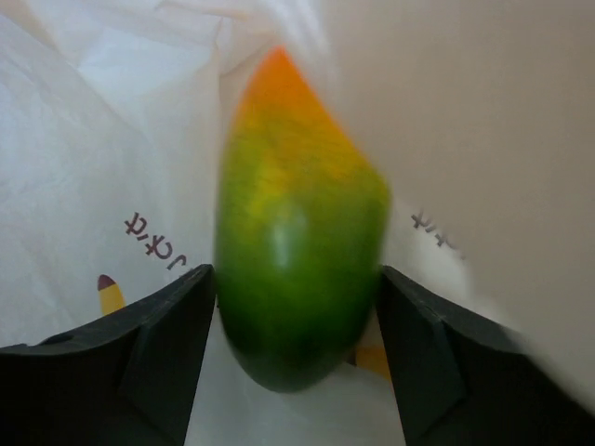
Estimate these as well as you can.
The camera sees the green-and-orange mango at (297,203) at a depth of 10.9 cm.
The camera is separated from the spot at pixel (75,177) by 19.6 cm.
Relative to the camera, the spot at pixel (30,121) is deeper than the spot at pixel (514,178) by 6.4 cm.
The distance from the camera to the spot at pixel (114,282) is 17.9 cm.
